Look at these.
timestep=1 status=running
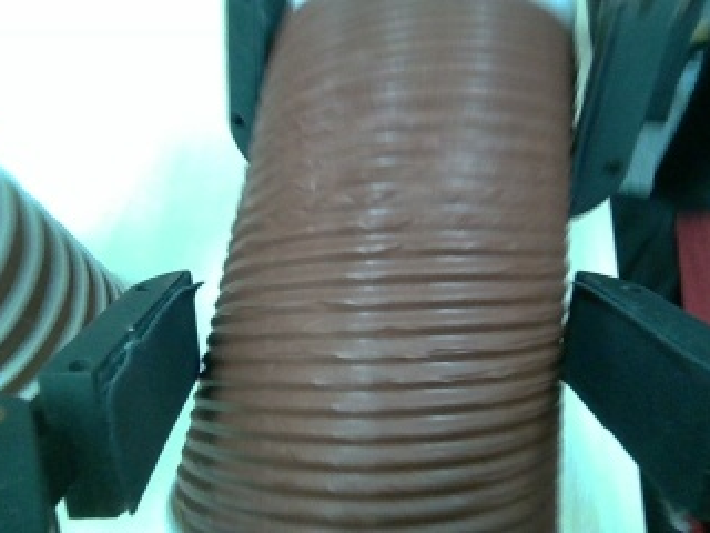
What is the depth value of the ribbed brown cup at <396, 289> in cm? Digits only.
7.8
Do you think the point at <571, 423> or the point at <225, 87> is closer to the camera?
point at <571, 423>
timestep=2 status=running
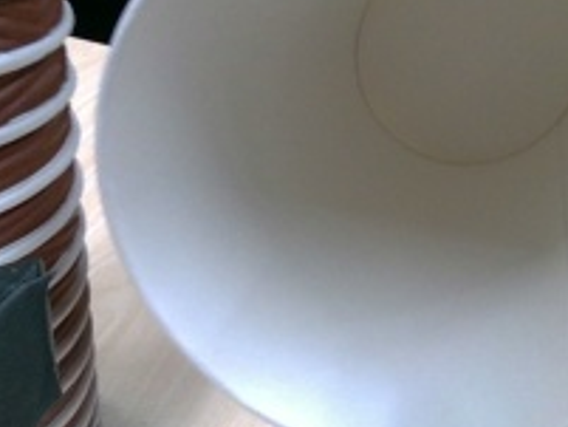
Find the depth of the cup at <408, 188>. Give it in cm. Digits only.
15.8
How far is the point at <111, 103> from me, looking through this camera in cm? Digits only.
9.8
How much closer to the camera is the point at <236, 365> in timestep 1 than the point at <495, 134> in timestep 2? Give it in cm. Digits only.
7.6
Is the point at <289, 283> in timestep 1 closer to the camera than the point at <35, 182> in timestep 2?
Yes.
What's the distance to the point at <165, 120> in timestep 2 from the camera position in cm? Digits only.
11.0
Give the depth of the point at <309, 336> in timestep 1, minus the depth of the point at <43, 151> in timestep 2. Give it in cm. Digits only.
-6.2
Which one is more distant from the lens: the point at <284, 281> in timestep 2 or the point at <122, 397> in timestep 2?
point at <122, 397> in timestep 2
